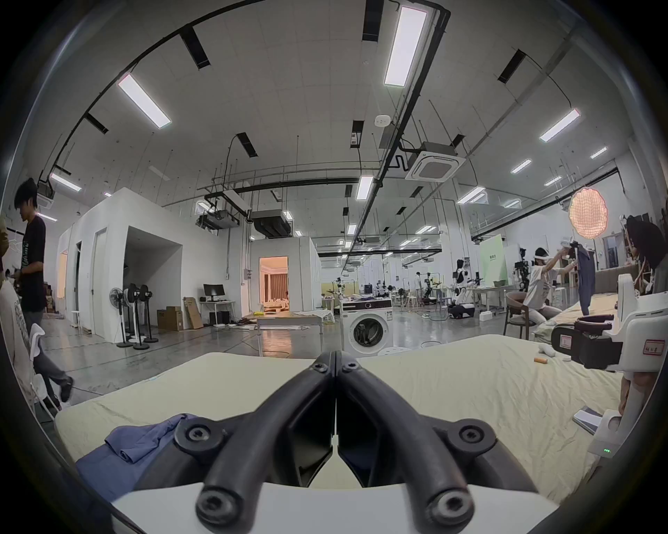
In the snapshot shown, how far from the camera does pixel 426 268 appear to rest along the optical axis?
8598mm

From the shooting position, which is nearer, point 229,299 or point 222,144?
point 222,144

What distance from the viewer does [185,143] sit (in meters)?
4.00

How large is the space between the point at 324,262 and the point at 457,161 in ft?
21.66

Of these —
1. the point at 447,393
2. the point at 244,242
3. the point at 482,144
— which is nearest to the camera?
the point at 447,393

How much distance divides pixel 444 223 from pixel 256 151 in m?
7.28

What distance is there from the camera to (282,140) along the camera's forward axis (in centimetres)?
493.0

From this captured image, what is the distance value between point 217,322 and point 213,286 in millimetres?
1108

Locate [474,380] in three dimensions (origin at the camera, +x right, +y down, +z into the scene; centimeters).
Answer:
(55.1, 44.8, 56.4)

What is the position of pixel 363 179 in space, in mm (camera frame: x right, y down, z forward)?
(652, -2026, 4207)

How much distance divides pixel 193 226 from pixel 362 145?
5.80 m

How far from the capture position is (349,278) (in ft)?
27.70

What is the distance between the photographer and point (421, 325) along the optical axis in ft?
14.64

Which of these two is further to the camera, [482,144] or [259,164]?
[259,164]

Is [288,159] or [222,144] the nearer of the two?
[222,144]

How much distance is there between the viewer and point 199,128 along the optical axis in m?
3.67

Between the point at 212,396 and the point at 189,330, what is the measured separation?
5.20m

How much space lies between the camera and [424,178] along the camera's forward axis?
3.85 meters

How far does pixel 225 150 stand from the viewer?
4.88m

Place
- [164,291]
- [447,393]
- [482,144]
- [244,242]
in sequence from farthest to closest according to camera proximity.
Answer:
1. [244,242]
2. [164,291]
3. [482,144]
4. [447,393]

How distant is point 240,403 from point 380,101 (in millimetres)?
5742

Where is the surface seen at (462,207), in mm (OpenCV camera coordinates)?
(5309, -2506, 6816)

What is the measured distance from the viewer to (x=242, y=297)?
641.0cm
